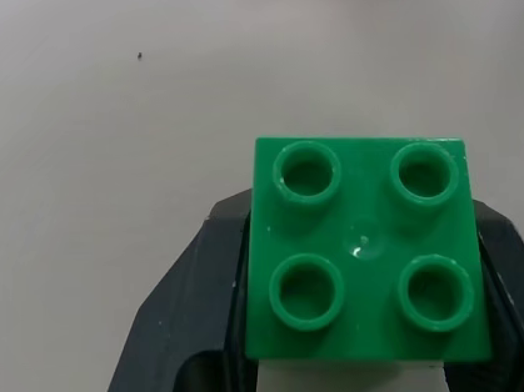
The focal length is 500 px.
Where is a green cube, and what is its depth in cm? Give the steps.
Pixel: (367, 247)
Edge pixels: (249, 246), (478, 251)
Apparent size = √((478 − 249)² + (251 − 246)²) = 229 px
Actual size ≈ 3.3 cm
Distance from the camera = focal length × actual size ÷ apparent size = 500 × 3.3 ÷ 229 = 7.2 cm
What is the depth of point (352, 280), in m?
0.07
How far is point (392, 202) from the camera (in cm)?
7.4
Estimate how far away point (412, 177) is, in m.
0.08
